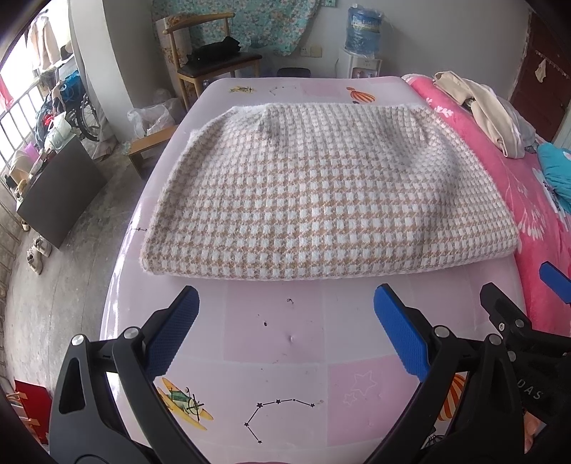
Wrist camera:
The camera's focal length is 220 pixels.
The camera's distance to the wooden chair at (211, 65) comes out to 82.9cm.
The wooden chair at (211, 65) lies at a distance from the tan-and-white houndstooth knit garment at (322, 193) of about 108.3cm.
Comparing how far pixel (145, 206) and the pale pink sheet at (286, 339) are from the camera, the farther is pixel (145, 206).
